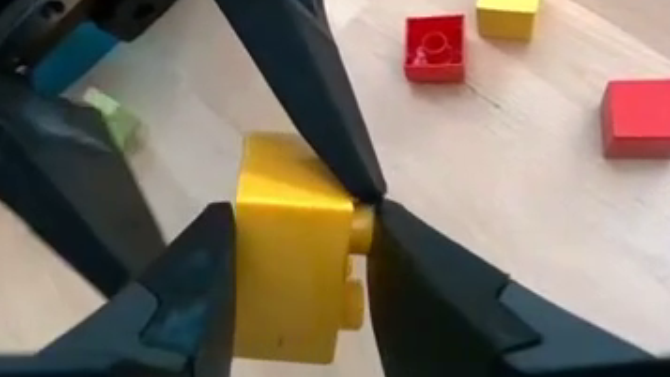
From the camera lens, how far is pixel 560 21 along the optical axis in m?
0.351

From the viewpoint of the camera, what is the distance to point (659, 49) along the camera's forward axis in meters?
0.334

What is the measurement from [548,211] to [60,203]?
0.265 m

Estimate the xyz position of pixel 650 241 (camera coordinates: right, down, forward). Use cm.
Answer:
(14.6, 2.4, 31.1)

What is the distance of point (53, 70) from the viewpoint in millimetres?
397

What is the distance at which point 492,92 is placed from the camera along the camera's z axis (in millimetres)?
348

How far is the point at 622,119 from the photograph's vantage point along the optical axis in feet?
0.984

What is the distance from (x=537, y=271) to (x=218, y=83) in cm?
21.8

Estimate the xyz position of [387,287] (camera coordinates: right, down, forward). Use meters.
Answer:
(0.008, 0.015, 0.099)

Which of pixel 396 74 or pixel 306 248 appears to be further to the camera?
pixel 396 74

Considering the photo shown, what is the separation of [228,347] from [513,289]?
0.120 ft

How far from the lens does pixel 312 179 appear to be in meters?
0.107

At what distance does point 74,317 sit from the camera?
0.368 meters

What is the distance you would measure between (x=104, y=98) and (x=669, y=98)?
312 mm

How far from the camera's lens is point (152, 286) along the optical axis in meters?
0.070

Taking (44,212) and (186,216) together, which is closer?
(44,212)

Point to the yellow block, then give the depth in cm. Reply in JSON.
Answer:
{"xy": [297, 272], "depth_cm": 10.3}

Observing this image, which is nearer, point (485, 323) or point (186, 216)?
point (485, 323)
